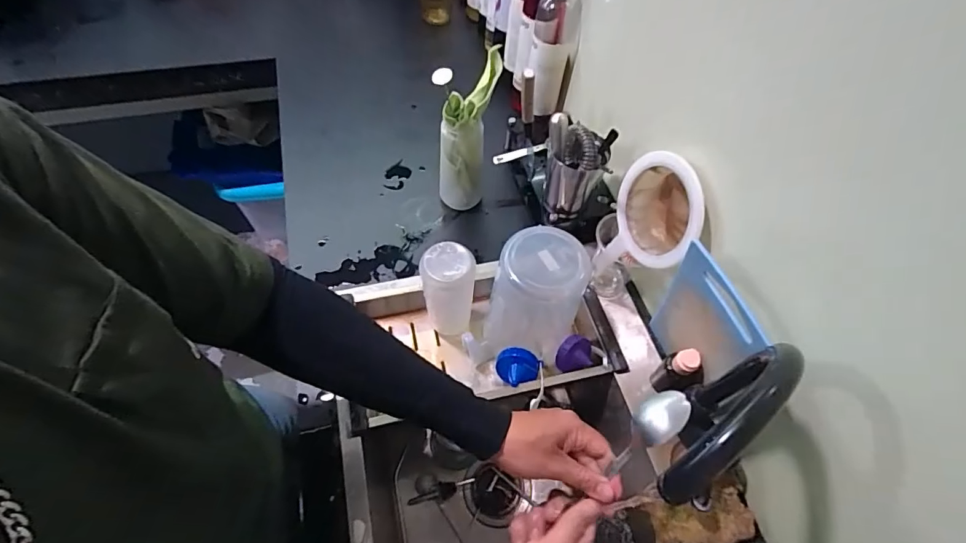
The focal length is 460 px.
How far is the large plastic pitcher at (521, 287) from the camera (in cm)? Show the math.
Endpoints: (536, 226), (478, 365)
True size ≈ 20.9 cm
Size in the image = sqrt((536 - 478)^2 + (365 - 226)^2) = 151 px
Distance from the camera = focal length * true size / size in the image = 460 * 20.9 / 151 = 63.7 cm
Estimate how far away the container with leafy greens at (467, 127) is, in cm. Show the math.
Endpoints: (492, 45), (464, 211)
True size ≈ 26.1 cm
Size in the image = sqrt((492 - 464)^2 + (211 - 45)^2) = 168 px
Distance from the camera = focal length * true size / size in the image = 460 * 26.1 / 168 = 71.5 cm
